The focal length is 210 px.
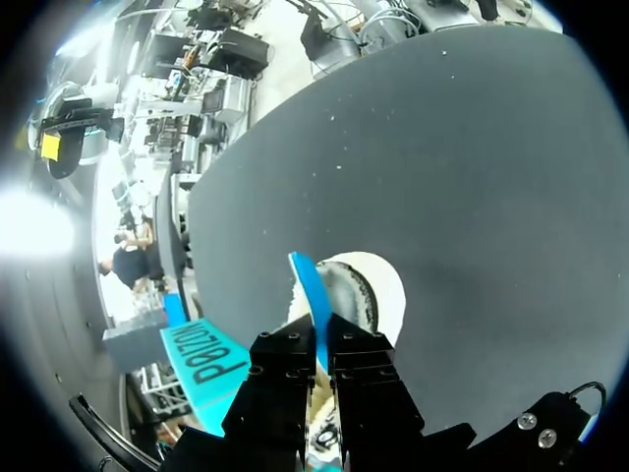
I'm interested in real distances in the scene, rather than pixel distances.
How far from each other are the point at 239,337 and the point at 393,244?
1.200 ft

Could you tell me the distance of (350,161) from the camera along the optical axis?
0.17 metres

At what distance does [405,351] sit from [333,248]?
0.371 ft

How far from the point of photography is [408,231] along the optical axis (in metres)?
0.14

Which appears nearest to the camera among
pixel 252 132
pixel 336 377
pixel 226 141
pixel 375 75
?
pixel 336 377

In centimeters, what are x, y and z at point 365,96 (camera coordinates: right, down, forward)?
(3.9, -12.8, 14.8)

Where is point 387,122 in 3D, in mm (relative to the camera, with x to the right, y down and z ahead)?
(53, -95, 140)

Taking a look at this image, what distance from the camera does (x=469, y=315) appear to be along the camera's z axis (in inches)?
4.47

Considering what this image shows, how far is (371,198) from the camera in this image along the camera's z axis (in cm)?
15.9

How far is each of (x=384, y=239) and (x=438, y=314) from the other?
72 mm

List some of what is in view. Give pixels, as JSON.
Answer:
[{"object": "blue insole", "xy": [310, 296]}]

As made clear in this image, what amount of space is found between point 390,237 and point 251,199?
204 mm

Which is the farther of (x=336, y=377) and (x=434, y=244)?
(x=434, y=244)

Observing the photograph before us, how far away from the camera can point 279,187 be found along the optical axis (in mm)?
232

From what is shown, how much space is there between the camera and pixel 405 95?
12.5 centimetres

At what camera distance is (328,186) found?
18.5 centimetres

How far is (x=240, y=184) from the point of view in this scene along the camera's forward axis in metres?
0.30

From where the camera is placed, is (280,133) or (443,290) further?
(280,133)
